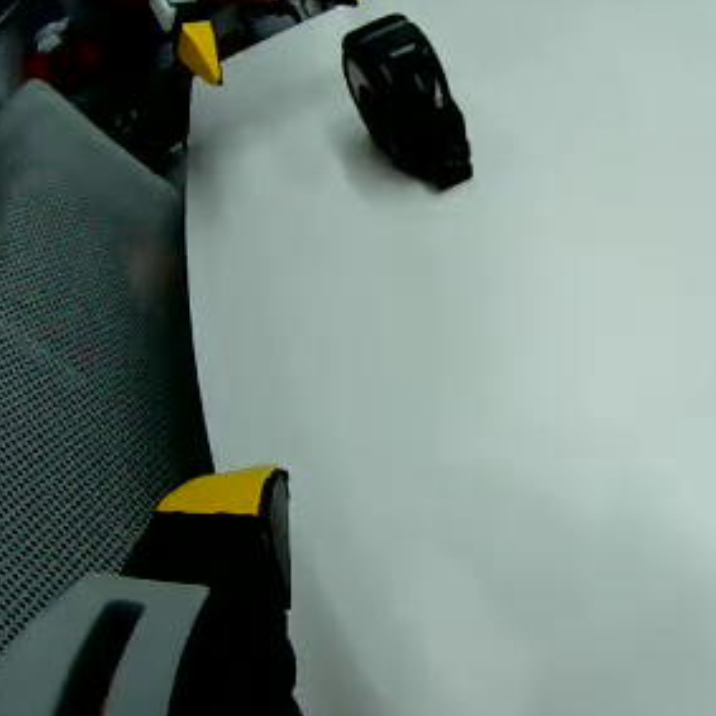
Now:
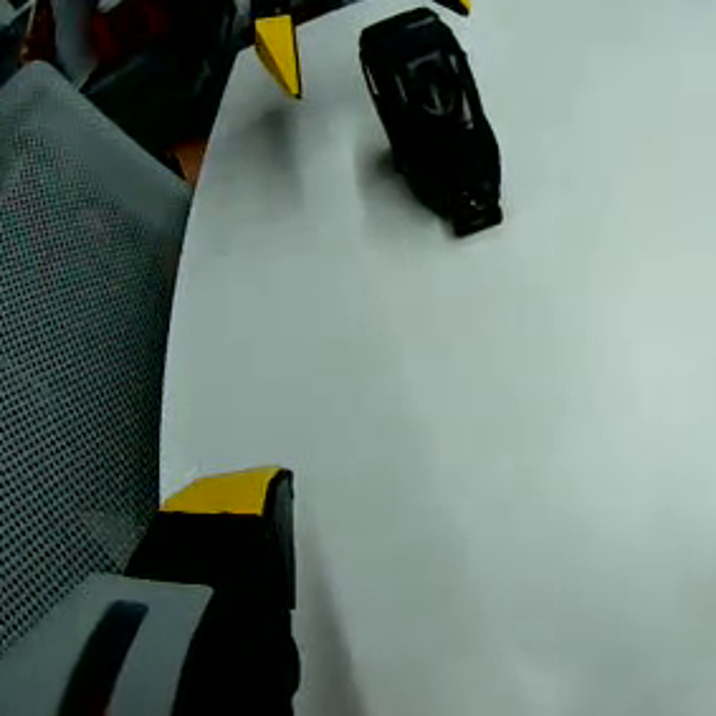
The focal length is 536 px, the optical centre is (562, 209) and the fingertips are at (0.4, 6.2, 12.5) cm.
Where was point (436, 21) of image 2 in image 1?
[407, 23]
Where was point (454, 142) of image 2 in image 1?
[426, 118]
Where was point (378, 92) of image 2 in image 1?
[362, 81]
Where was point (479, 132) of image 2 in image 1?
[447, 109]
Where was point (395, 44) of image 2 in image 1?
[380, 40]
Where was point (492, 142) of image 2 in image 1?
[458, 116]
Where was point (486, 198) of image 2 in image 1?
[458, 158]
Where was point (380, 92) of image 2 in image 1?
[367, 80]
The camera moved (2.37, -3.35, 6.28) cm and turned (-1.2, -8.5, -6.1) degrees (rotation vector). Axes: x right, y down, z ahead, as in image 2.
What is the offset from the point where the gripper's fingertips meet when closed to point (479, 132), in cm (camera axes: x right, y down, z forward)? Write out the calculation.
In image 1: (447, 109)
Lens distortion: small
Without the rotation = (447, 109) rotated by (1.2, 8.5, 6.1) degrees = (539, 92)
Disparity in x = 539 − 479 = 60 px
Pixels from centre = 539 − 562 = -23 px
Depth = (focal length × move right − pixels from centre × move ahead) / disparity = (536 × 2.37 − (-23) × 6.28) / 60 = (1270.32 − (-144.44)) / 60 = 1414.76 / 60 = 23.6 cm
Right of the camera = (x − centre x) × depth / focal length = (479 − 562) × 23.6 / 536 = -3.7 cm
Down from the camera = (y − centre y) × depth / focal length = (132 − 209) × 23.6 / 536 = -3.4 cm
From the fingertips = (right, down, depth) − fingertips = (-3.7, -3.4, 23.6) − (0.4, 6.2, 12.5) = (-4.1, -9.6, 11.1) cm
Between the fingers? no
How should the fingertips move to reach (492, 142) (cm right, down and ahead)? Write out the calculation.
In image 1: (458, 116)
Lens distortion: small
Without the rotation = (458, 116) rotated by (1.2, 8.5, 6.1) degrees = (549, 100)
Disparity in x = 549 − 492 = 57 px
Pixels from centre = 549 − 562 = -13 px
Depth = (focal length × move right − pixels from centre × move ahead) / disparity = (536 × 2.37 − (-13) × 6.28) / 57 = (1270.32 − (-81.64)) / 57 = 1351.96 / 57 = 23.7 cm
Right of the camera = (x − centre x) × depth / focal length = (492 − 562) × 23.7 / 536 = -3.1 cm
Down from the camera = (y − centre y) × depth / focal length = (142 − 209) × 23.7 / 536 = -3.0 cm
From the fingertips = (right, down, depth) − fingertips = (-3.1, -3.0, 23.7) − (0.4, 6.2, 12.5) = (-3.5, -9.2, 11.2) cm
Between the fingers? no
